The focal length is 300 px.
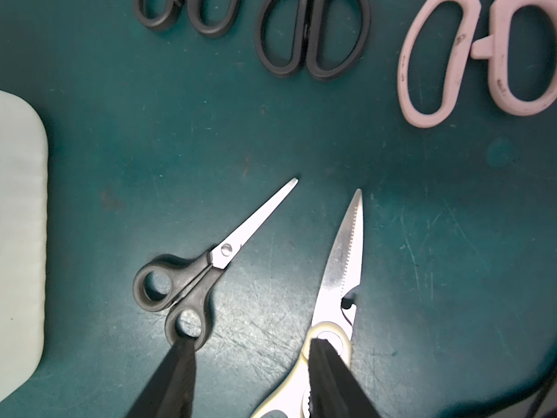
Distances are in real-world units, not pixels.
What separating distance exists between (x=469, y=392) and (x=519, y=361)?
0.099 feet

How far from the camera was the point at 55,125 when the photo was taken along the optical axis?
0.218m

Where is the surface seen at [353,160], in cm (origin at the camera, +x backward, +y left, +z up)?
(-19.2, -4.4, 2.8)

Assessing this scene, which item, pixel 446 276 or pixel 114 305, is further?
pixel 114 305

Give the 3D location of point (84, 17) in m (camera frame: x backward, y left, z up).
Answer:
(-0.210, 0.151, 0.139)

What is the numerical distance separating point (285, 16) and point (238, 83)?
4.8 cm

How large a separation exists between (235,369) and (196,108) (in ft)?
0.558

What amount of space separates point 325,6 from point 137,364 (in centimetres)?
26.1

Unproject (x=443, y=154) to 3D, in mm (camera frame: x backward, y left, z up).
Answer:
(-186, -91, 29)

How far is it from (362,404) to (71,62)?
27.4 centimetres

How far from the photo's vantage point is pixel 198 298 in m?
0.206

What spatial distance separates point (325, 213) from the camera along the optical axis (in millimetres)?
197

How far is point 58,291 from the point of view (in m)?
0.227

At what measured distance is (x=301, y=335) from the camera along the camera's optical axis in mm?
204

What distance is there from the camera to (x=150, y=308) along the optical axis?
209 mm

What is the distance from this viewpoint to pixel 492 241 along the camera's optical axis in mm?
186

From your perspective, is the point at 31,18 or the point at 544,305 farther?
the point at 31,18

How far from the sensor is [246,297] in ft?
0.679

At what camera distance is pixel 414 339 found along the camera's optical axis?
0.640 feet

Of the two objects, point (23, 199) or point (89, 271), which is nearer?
point (23, 199)

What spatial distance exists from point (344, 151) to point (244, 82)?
0.255ft
